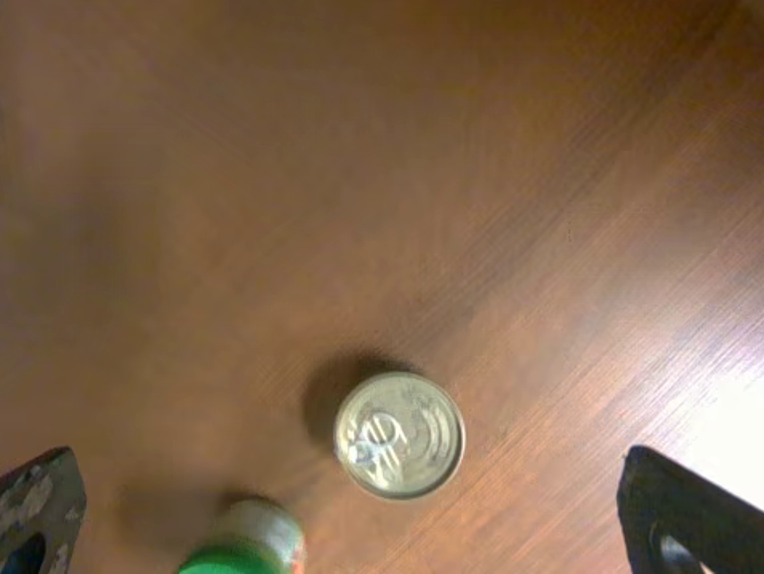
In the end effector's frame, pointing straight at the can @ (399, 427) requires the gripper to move down.
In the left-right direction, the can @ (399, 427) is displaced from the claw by 1.0 inches right.
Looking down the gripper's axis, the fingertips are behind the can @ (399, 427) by 6.9 inches.
